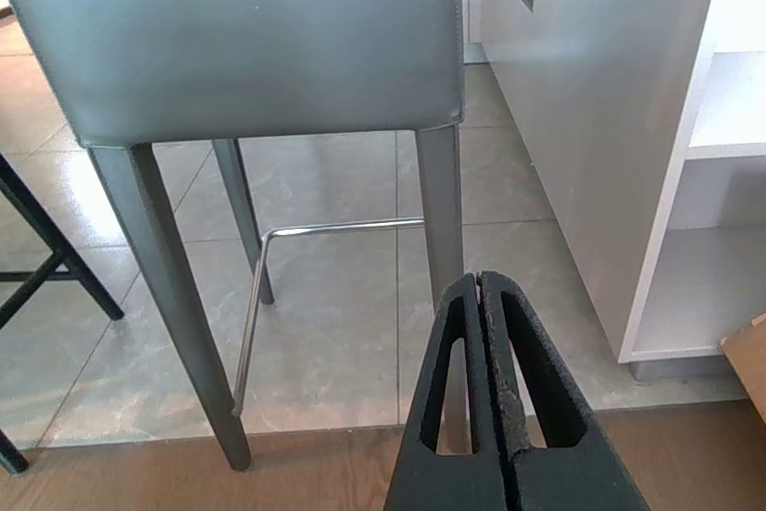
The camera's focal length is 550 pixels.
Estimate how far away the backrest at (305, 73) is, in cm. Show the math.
Real size ≈ 38.5 cm
Edge pixels: (45, 73), (462, 73)
Size in pixels = 462 - 45 = 417 px
Distance = focal length × real size / size in pixels = 550 × 38.5 / 417 = 50.8 cm
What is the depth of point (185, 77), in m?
0.50
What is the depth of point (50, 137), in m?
1.94
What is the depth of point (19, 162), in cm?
178.7
